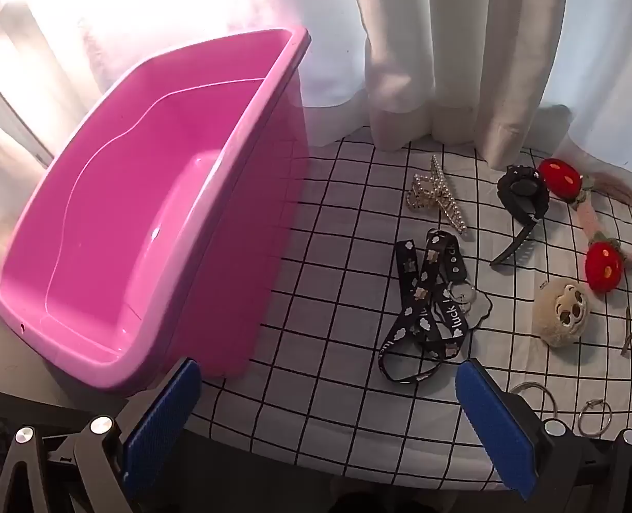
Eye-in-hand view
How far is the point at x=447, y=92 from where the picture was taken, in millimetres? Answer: 320
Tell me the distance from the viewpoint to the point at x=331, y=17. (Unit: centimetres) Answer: 26.2
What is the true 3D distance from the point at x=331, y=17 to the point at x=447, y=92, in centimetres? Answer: 16.1
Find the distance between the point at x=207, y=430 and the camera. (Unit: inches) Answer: 10.8
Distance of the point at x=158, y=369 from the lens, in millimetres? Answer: 132
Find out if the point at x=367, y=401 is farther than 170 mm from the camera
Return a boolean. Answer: true
